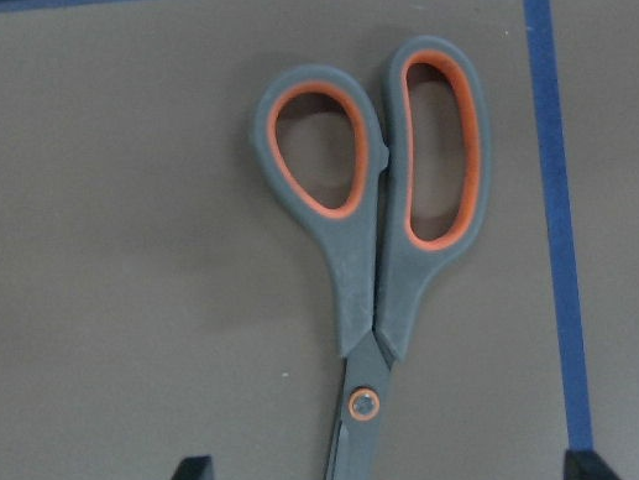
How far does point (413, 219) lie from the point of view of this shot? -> Point (413, 219) appears at a camera distance of 19.5 cm.
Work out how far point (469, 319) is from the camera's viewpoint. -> Point (469, 319) sits 20.1 cm from the camera.
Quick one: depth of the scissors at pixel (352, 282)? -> The estimated depth of the scissors at pixel (352, 282) from the camera is 18.3 cm.
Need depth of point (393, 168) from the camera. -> The depth at point (393, 168) is 18.6 cm.
